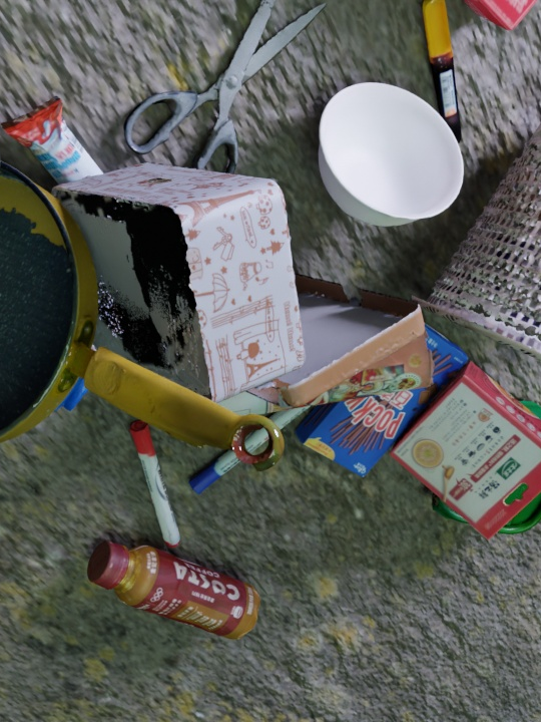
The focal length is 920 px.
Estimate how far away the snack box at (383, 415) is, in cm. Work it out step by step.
Edges: (437, 331), (325, 457)
Actual span ~ 15.8 cm
Span in the image = sqrt((437 - 325)**2 + (457 - 331)**2) = 169 px
Depth = focal length * actual span / span in the image = 920 * 15.8 / 169 = 86.0 cm
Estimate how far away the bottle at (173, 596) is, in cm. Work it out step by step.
Edges: (90, 556), (257, 620)
Actual span ~ 17.1 cm
Span in the image = sqrt((257 - 90)**2 + (620 - 556)**2) = 179 px
Depth = focal length * actual span / span in the image = 920 * 17.1 / 179 = 87.9 cm
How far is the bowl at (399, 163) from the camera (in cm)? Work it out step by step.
Edges: (318, 156), (462, 156)
Actual span ~ 11.1 cm
Span in the image = 462 - 318 = 144 px
Depth = focal length * actual span / span in the image = 920 * 11.1 / 144 = 70.9 cm
